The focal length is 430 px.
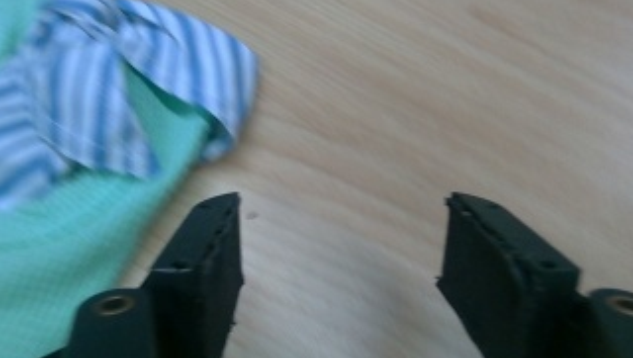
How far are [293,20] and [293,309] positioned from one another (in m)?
0.119

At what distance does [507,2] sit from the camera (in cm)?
19.3

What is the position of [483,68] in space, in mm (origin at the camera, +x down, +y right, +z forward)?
(-44, 66, 173)

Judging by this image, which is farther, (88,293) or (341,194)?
(341,194)

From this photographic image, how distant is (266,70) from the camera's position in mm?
167

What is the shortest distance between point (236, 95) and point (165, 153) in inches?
1.23

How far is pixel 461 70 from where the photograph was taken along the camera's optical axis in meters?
0.172

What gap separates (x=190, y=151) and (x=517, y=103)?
0.397 ft

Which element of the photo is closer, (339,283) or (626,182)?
(339,283)

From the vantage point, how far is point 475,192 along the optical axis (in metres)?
0.145

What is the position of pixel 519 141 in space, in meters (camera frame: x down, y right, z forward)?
(-0.013, 0.073, 0.157)

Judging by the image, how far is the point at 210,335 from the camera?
0.073 metres

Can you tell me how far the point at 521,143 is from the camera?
0.156 meters

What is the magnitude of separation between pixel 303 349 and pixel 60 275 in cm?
7.0

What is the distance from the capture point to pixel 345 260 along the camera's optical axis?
0.131 m

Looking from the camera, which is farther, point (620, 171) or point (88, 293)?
point (620, 171)

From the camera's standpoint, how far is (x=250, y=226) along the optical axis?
135 millimetres

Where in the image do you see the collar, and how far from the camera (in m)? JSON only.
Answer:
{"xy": [101, 88], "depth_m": 0.131}
